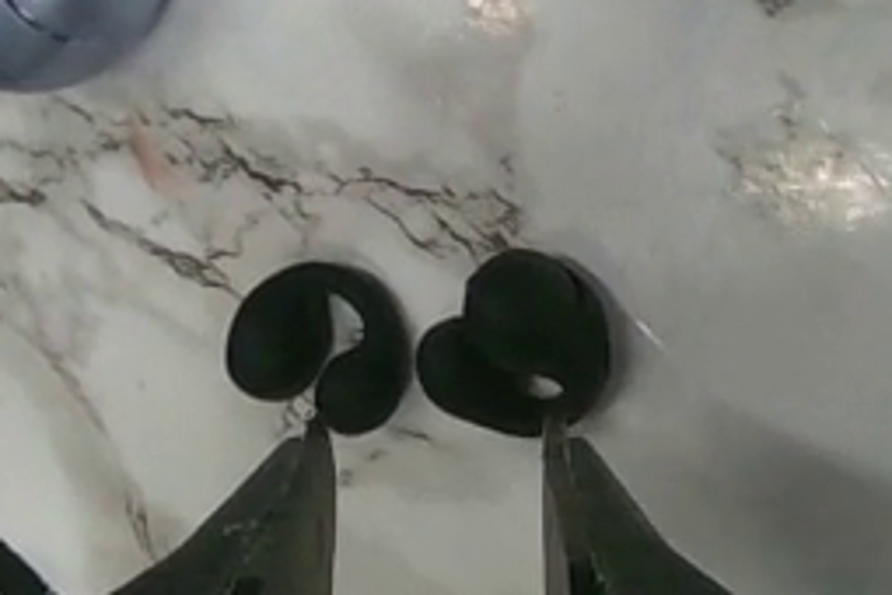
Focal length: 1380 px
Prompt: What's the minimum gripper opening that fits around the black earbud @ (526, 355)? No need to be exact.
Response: approx. 2 cm

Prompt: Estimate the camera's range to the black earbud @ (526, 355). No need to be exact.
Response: approx. 17 cm

